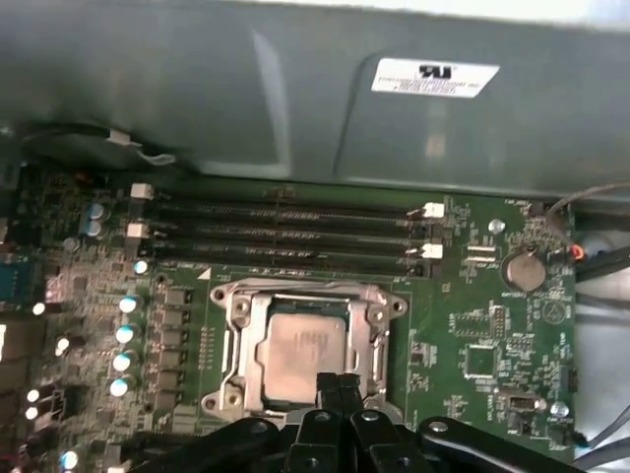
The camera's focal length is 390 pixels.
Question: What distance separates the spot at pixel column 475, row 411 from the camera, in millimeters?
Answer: Approximately 201 millimeters.

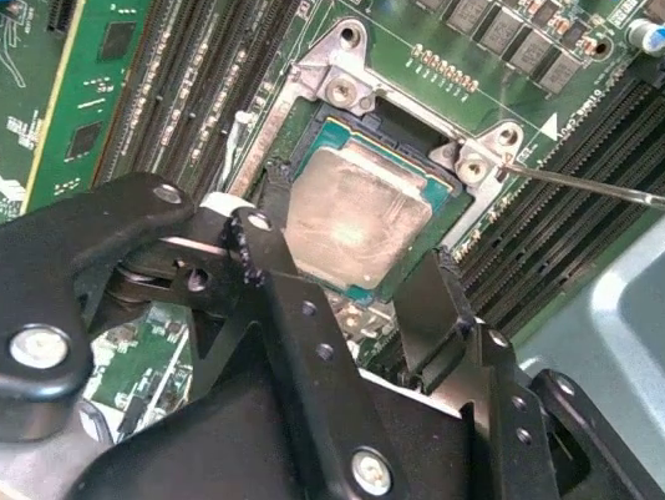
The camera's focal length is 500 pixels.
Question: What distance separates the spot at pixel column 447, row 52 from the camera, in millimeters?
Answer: Approximately 138 millimeters.

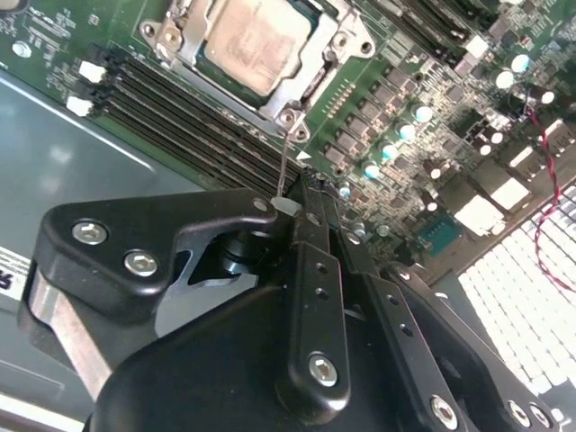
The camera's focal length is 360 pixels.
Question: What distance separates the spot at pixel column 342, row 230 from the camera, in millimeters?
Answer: Approximately 126 millimeters.

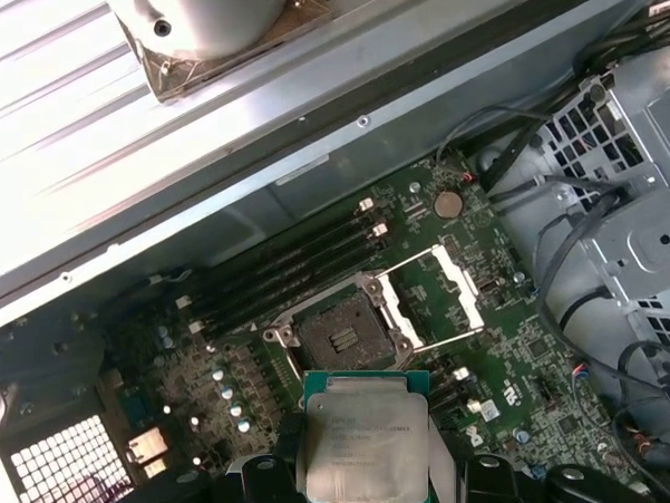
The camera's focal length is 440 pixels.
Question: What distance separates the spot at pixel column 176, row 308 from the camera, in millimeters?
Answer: Approximately 328 millimeters.

